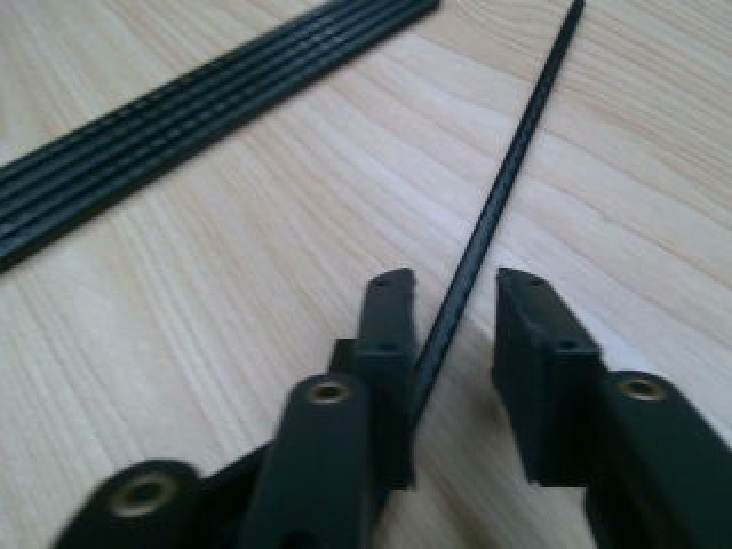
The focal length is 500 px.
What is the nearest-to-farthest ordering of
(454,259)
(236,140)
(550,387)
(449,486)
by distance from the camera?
(550,387)
(449,486)
(454,259)
(236,140)

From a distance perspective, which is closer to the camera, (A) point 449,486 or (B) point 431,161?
(A) point 449,486

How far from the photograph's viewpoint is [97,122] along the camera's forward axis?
0.147m

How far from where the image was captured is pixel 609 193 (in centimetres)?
12.6

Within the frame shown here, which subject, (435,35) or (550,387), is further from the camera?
(435,35)

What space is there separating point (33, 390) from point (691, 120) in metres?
0.182

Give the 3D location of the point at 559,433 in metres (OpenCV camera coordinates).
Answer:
(0.029, 0.024, 0.071)

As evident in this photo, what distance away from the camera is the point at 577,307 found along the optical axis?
0.370 ft

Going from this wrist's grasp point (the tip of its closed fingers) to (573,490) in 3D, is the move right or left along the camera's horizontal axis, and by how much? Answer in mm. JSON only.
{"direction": "right", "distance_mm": 22}

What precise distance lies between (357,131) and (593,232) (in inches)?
2.76

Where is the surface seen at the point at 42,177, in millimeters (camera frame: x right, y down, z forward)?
(-85, -26, 139)

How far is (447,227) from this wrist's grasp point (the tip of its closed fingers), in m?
0.025

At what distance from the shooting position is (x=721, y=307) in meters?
0.109

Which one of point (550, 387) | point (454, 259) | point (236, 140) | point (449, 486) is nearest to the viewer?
point (550, 387)

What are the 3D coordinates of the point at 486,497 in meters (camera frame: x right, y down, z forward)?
(0.024, 0.045, 0.097)

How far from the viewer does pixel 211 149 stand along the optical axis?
0.470ft

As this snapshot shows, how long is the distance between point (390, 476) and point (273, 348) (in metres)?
0.049

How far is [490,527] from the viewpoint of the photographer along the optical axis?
95 mm

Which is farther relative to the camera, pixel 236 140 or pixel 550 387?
pixel 236 140

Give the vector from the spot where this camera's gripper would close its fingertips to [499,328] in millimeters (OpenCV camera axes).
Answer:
(5, 1, -22)

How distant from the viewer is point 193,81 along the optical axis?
152mm

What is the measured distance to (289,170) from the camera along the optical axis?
138 mm

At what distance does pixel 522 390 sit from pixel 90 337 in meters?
0.099

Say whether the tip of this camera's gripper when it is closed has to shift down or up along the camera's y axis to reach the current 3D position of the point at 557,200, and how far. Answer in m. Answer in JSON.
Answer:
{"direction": "up", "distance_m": 0.028}

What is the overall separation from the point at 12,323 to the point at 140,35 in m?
0.100

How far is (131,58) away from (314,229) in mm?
90

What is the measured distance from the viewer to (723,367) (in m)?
0.103
